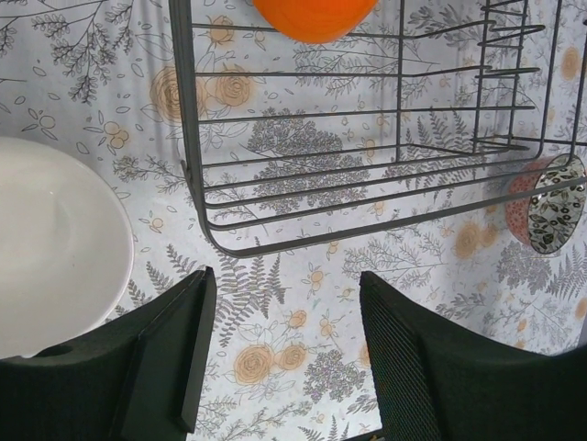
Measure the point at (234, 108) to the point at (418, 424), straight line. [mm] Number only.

262

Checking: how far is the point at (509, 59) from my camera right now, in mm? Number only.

440

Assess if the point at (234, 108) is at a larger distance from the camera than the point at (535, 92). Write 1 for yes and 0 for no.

0

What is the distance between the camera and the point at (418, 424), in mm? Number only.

80

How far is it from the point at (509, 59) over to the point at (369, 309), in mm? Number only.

433

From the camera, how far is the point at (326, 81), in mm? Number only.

333

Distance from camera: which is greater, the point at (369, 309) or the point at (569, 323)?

point at (569, 323)

